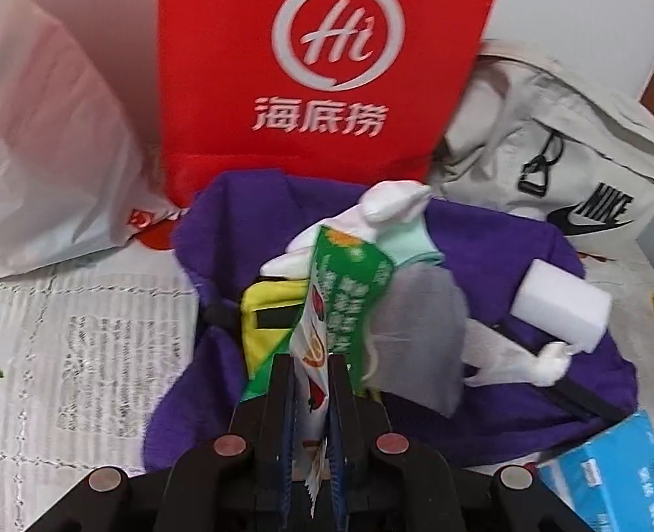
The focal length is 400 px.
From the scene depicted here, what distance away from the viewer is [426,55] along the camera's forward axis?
0.250 meters

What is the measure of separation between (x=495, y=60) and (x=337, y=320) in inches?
10.26

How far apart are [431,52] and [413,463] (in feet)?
0.874

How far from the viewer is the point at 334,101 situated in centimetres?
26.5

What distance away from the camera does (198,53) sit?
0.705 feet

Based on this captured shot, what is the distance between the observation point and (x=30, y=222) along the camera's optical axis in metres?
0.189

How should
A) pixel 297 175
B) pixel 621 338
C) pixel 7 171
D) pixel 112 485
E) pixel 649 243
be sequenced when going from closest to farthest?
pixel 112 485 → pixel 7 171 → pixel 297 175 → pixel 621 338 → pixel 649 243

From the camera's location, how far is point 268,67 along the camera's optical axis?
23.4 cm

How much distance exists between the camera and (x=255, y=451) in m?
0.073

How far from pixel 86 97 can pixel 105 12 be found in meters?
0.129

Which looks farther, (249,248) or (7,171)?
(249,248)

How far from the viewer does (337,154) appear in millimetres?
305

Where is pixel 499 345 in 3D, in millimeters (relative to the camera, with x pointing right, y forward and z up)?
(116, 248, -53)

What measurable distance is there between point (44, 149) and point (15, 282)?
12.1 cm

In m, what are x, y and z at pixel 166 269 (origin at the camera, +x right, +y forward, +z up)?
(-0.114, 0.270, -0.002)

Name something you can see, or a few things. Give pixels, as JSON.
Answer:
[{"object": "thin fruit-printed white sachet", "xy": [313, 366]}]

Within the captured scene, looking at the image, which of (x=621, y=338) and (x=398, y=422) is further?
(x=621, y=338)

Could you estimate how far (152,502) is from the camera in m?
0.061
